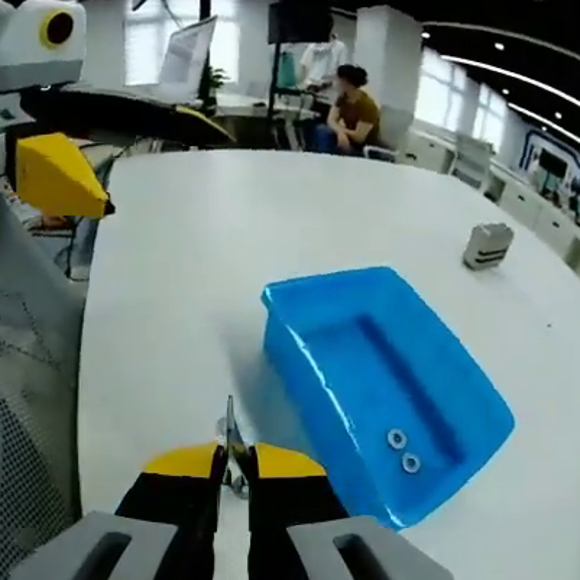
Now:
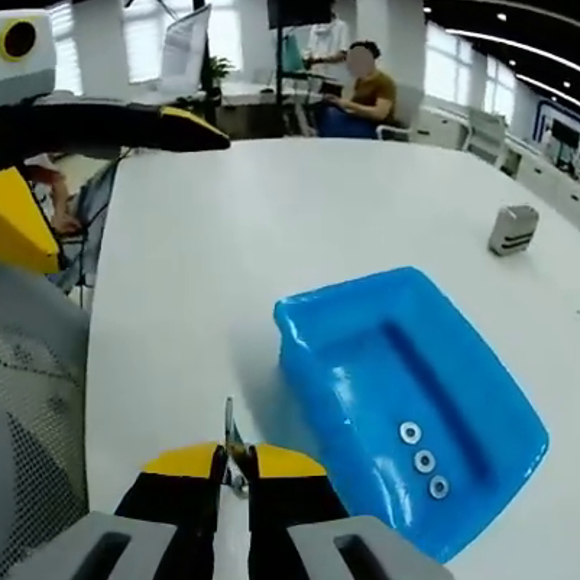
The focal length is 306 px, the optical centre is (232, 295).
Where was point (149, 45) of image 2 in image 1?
[149, 50]
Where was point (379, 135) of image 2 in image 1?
[366, 154]
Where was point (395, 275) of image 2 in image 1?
[373, 272]
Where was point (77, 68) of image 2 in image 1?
hidden
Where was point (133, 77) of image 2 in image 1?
[130, 80]
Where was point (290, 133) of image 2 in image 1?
[277, 147]
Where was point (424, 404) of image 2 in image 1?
[398, 389]
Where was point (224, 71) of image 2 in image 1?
[220, 82]
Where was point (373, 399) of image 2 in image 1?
[350, 382]
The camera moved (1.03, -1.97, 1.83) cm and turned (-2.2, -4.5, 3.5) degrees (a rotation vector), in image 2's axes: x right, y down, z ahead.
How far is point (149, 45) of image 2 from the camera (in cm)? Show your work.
Same point in image 1: (149, 50)
Lens distortion: too large to triangulate
Depth by eye ≈ 276.6 cm
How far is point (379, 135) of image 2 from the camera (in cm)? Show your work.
Same point in image 1: (366, 154)
Lens distortion: too large to triangulate
Depth by eye ≈ 155.4 cm
